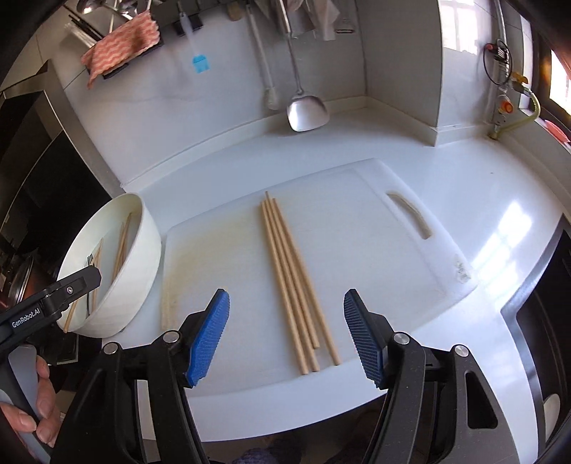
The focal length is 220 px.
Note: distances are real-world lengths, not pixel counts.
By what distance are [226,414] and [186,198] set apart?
384 millimetres

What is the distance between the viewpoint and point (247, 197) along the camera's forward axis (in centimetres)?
34.4

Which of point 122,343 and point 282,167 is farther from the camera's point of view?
point 282,167

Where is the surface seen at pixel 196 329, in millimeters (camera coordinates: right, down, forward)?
(-37, 35, 80)

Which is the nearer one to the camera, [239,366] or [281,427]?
[281,427]

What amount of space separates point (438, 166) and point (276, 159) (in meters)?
0.322

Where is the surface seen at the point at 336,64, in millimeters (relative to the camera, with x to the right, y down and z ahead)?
(128, -469, 420)

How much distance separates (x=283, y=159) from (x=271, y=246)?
22.0cm

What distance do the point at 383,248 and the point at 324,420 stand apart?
0.199 meters

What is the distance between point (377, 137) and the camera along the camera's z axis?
0.410 metres

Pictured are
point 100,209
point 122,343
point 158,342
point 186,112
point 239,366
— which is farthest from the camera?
point 186,112

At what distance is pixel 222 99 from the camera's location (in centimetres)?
42.4

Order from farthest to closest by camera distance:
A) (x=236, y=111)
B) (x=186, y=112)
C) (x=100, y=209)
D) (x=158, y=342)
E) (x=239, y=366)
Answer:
(x=236, y=111)
(x=186, y=112)
(x=100, y=209)
(x=239, y=366)
(x=158, y=342)

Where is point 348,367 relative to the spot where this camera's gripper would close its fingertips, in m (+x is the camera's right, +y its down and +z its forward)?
(0.057, 0.081, 0.050)

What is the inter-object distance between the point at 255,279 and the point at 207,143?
1.340ft

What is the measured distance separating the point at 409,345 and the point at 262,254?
0.726 feet

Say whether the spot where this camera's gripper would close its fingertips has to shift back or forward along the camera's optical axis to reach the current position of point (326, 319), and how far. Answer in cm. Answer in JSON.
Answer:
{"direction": "forward", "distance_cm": 8.0}

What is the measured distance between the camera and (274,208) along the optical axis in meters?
0.309

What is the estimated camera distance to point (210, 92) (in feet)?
1.315

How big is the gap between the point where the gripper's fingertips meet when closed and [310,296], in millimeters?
97

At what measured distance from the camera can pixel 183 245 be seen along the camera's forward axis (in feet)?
1.026

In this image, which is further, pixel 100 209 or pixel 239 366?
pixel 100 209

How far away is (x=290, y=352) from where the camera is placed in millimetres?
196

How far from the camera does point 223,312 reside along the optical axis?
108mm

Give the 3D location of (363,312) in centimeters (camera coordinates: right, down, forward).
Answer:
(3.4, 3.0, 9.0)

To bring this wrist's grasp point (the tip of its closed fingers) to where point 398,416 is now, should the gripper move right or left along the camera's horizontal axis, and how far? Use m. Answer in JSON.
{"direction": "right", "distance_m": 0.028}

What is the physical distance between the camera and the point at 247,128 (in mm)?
492
